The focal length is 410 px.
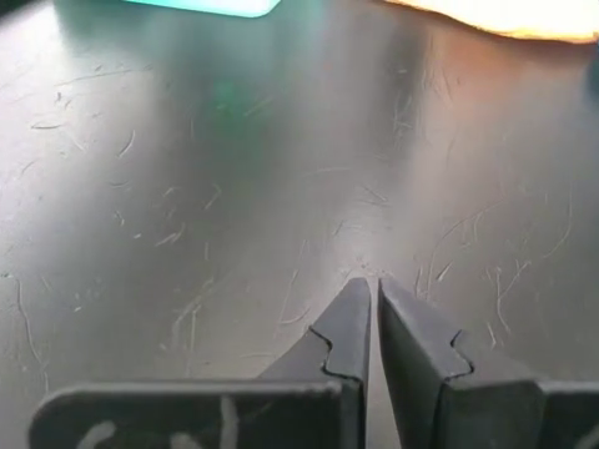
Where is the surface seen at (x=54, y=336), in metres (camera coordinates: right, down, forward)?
(-0.102, 0.047, 0.177)

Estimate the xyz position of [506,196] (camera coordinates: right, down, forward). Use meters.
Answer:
(0.112, -0.015, 0.209)

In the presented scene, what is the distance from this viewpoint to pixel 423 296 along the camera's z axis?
17.5cm

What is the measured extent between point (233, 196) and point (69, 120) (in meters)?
0.138

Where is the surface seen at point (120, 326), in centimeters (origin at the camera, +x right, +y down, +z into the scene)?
(-7.5, 4.3, 17.8)

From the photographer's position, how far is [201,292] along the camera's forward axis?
0.186m

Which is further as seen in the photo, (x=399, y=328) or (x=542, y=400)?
(x=399, y=328)

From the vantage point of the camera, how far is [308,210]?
21.3 cm

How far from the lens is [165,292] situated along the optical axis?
0.187 m

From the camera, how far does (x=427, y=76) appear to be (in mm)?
288

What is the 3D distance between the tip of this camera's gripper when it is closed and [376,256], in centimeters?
8.5

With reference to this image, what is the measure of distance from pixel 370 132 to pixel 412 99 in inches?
1.90

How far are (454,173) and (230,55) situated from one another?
0.662 feet

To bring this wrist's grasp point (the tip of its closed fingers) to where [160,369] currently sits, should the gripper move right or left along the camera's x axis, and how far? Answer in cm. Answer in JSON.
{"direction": "left", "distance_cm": 7.5}

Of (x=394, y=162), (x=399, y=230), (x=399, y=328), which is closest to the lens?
(x=399, y=328)

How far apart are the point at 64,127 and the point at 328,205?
0.603 feet

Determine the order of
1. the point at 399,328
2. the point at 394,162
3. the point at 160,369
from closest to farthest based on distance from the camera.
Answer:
the point at 399,328 → the point at 160,369 → the point at 394,162

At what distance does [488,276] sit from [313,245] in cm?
8.3

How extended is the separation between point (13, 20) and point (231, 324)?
0.379m

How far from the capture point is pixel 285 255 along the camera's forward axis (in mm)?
196

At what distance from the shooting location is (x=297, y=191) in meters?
0.222

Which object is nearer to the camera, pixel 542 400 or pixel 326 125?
pixel 542 400

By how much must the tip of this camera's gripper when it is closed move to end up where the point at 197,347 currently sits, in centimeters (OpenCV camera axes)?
(-6.1, 3.0, 6.1)

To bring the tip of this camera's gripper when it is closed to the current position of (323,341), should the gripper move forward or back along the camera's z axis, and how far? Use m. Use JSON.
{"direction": "back", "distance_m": 0.039}

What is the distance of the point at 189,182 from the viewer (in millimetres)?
232

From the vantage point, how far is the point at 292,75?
0.299 meters

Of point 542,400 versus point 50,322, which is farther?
point 50,322
